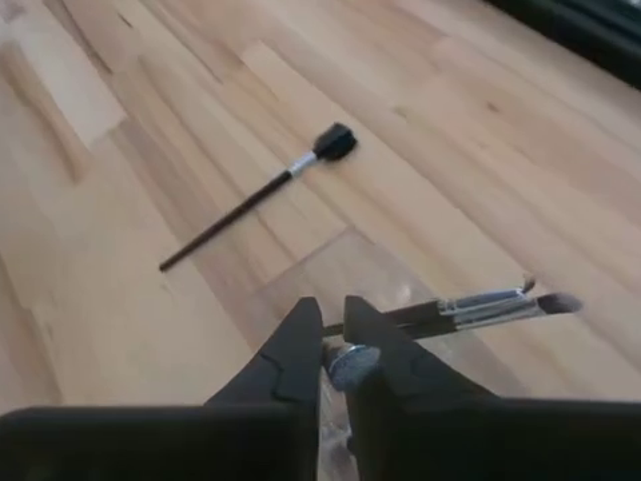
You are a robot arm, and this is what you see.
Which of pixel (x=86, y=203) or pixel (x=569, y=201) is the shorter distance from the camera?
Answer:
Closer: pixel (x=569, y=201)
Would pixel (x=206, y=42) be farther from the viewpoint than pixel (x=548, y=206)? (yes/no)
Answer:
Yes.
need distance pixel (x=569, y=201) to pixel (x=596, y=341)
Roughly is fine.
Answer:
Straight line: 3 inches.
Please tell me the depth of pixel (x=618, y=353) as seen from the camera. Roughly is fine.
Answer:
Roughly 9 inches.
